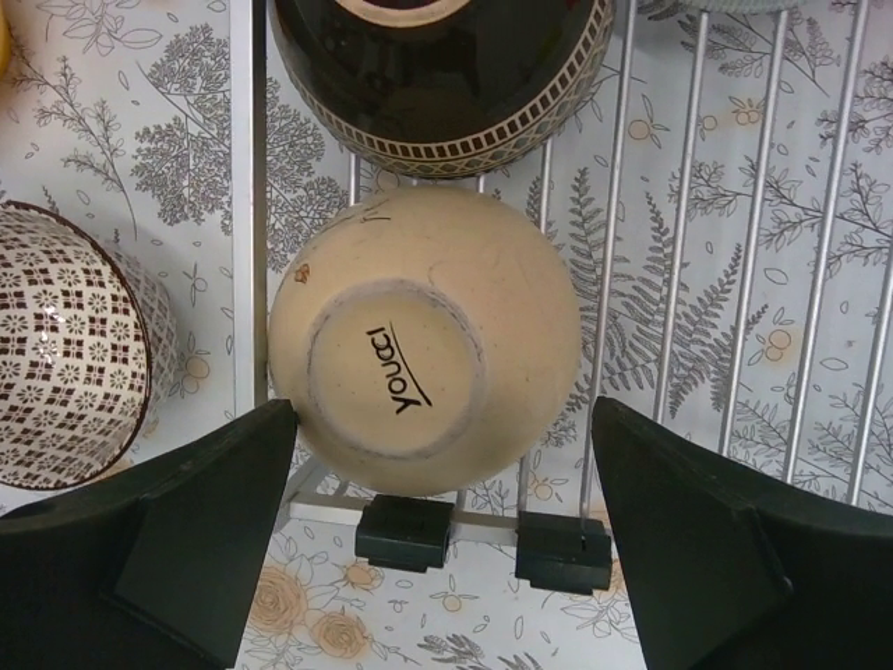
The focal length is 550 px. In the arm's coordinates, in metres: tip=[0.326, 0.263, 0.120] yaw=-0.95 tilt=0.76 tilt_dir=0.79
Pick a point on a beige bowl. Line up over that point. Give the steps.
Beige bowl: pixel (426, 314)
Where the gripper would land: (441, 411)
Offset right in the picture ≈ -0.003 m
Offset up in the picture ≈ 0.027 m
Picture right, in the arm's axes = (cos(yaw), sin(yaw)) = (cos(-0.95), sin(-0.95)) = (0.582, -0.813)
Picture up, in the arm's axes = (-sin(yaw), cos(yaw)) = (0.813, 0.582)
Move = offset right · picture right + offset up · picture up = -0.003 · (0.582, -0.813) + 0.027 · (0.813, 0.582) = (0.020, 0.018) m
Goal = tip + move = (0.326, 0.263) + (0.020, 0.018) = (0.346, 0.281) m
Length of the move = √(0.020² + 0.018²) = 0.027 m
Lined up already (within 0.02 m)? 0.027 ≥ 0.02, so no
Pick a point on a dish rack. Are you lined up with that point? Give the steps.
Dish rack: pixel (302, 503)
Where the gripper would land: (441, 411)
Offset right in the picture ≈ -0.057 m
Offset up in the picture ≈ -0.045 m
Picture right, in the arm's axes = (cos(yaw), sin(yaw)) = (cos(-0.95), sin(-0.95)) = (0.582, -0.813)
Picture up, in the arm's axes = (-sin(yaw), cos(yaw)) = (0.813, 0.582)
Move = offset right · picture right + offset up · picture up = -0.057 · (0.582, -0.813) + (-0.045) · (0.813, 0.582) = (-0.070, 0.020) m
Goal = tip + move = (0.326, 0.263) + (-0.070, 0.020) = (0.256, 0.283) m
Length of the move = √((-0.070)² + 0.020²) = 0.073 m
Lined up (within 0.02 m)? 0.073 ≥ 0.02, so no
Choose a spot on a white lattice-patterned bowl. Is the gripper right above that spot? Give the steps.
White lattice-patterned bowl: pixel (76, 355)
Where the gripper would land: (441, 411)
Offset right in the picture ≈ -0.198 m
Offset up in the picture ≈ -0.003 m
Picture right, in the arm's axes = (cos(yaw), sin(yaw)) = (cos(-0.95), sin(-0.95)) = (0.582, -0.813)
Picture up, in the arm's axes = (-sin(yaw), cos(yaw)) = (0.813, 0.582)
Move = offset right · picture right + offset up · picture up = -0.198 · (0.582, -0.813) + (-0.003) · (0.813, 0.582) = (-0.118, 0.159) m
Goal = tip + move = (0.326, 0.263) + (-0.118, 0.159) = (0.208, 0.422) m
Length of the move = √((-0.118)² + 0.159²) = 0.198 m
Lined up (within 0.02 m)? 0.198 ≥ 0.02, so no
